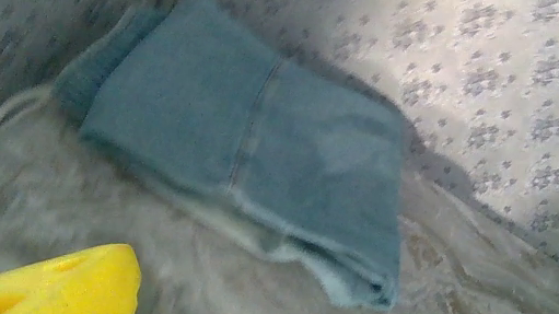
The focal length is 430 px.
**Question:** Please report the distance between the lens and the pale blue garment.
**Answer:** about 46.7 cm

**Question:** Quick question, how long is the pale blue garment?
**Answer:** about 38.1 cm

